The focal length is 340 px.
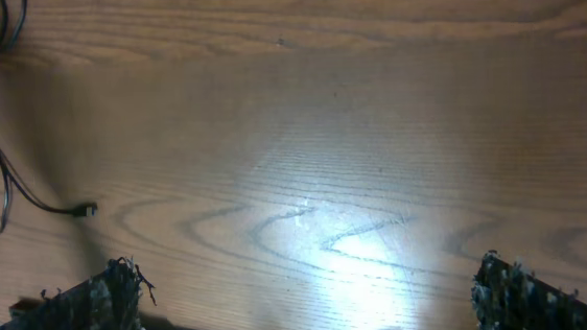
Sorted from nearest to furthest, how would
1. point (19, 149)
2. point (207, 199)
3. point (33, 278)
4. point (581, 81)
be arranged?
point (581, 81) → point (207, 199) → point (19, 149) → point (33, 278)

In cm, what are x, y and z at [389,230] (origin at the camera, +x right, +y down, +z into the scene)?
(10.8, 7.4, 38.1)

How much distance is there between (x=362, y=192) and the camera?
1.248 feet

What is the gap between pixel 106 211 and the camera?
19.25 inches

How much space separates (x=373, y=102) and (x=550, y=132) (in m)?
0.169

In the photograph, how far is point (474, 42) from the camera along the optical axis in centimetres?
31.9

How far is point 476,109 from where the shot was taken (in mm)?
331

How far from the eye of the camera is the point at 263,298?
17.65 inches

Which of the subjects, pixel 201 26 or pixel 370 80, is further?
pixel 201 26

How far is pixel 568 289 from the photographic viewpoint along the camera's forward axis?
1.123 ft

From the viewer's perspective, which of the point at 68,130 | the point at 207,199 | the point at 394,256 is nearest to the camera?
the point at 394,256

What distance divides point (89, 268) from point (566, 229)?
2.063 ft

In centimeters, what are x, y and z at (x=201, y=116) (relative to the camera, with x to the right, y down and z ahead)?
(-11.2, -5.9, 41.4)

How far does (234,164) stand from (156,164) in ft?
0.371

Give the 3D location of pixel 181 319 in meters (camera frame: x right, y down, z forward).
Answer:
(-0.165, 0.227, 0.496)

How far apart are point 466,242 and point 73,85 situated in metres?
0.527

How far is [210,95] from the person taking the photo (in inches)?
15.94

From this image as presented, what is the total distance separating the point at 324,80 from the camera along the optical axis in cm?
36.5

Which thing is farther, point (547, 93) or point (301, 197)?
point (301, 197)

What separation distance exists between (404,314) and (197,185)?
0.300 m

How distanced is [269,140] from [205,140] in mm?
85

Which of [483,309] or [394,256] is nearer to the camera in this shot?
[483,309]

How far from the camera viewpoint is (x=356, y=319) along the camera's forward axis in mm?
417
